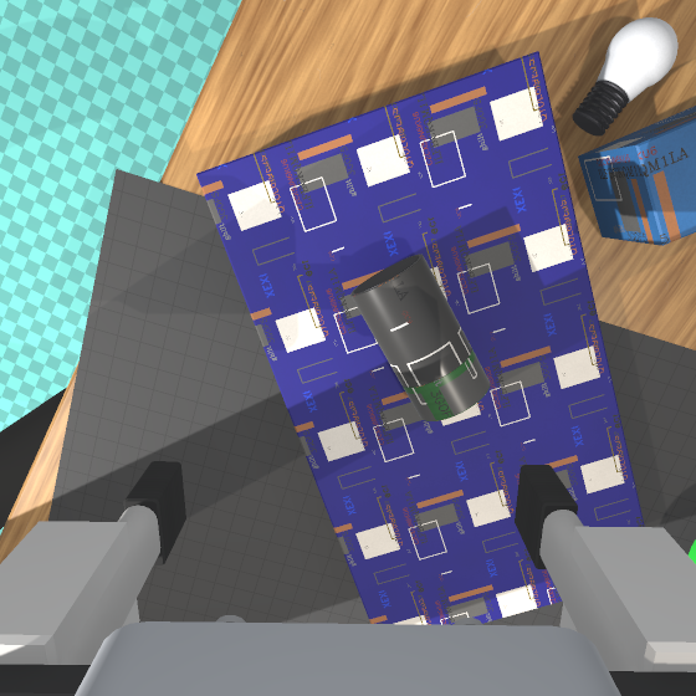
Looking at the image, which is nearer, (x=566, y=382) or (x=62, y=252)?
(x=566, y=382)

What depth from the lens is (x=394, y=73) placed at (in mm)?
252

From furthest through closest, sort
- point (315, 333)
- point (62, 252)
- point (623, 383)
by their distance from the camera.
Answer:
point (62, 252)
point (623, 383)
point (315, 333)

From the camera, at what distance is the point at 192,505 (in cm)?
30.8

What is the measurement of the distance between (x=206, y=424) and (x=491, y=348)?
0.502 feet

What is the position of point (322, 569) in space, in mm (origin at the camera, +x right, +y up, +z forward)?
(-15, -128, 319)

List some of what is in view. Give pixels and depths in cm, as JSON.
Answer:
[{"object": "bulb", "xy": [628, 71], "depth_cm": 23.1}, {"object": "battery", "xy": [421, 339], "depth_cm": 21.2}, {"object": "box", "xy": [508, 297], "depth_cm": 24.1}]

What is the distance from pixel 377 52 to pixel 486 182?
0.08m

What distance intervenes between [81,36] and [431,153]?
860 millimetres

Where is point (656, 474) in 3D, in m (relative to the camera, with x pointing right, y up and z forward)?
(0.170, -0.070, 0.305)

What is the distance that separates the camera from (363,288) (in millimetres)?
218

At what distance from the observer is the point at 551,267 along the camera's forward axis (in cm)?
23.8

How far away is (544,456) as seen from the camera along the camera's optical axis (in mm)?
261

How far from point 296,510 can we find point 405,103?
0.21 m

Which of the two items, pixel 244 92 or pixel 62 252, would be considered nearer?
pixel 244 92

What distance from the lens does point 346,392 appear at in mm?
252

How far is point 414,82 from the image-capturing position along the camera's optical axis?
25.3 cm

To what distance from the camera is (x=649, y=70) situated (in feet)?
0.76
